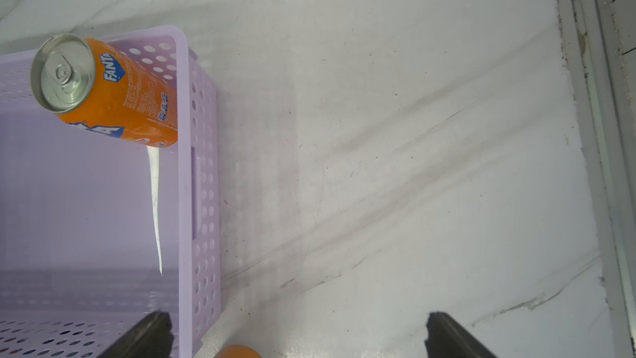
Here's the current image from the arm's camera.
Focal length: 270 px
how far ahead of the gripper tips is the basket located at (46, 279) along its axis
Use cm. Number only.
16.2
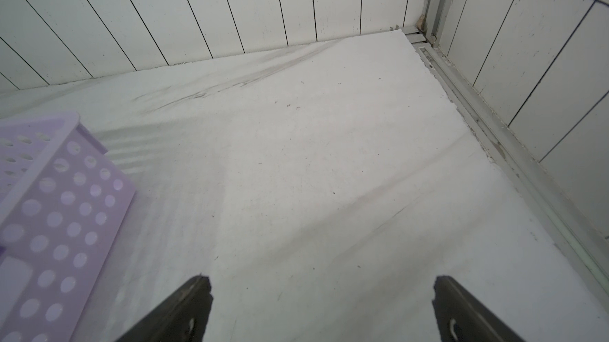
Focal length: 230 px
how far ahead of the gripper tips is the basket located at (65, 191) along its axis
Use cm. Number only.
6.5
